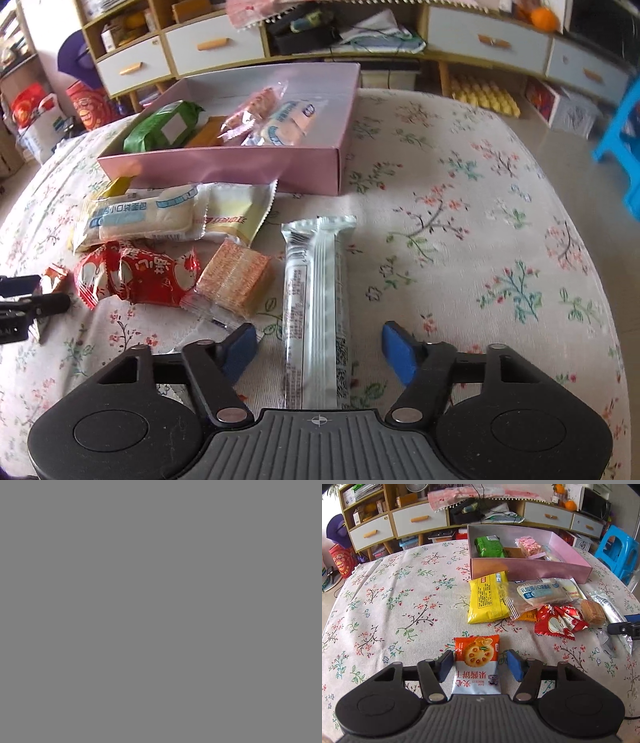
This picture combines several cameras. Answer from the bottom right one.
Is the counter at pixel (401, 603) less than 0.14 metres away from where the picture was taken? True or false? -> False.
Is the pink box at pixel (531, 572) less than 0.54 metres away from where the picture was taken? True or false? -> True.
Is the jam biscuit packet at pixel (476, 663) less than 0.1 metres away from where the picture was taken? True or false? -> False.
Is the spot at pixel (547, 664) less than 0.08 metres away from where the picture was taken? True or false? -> False.
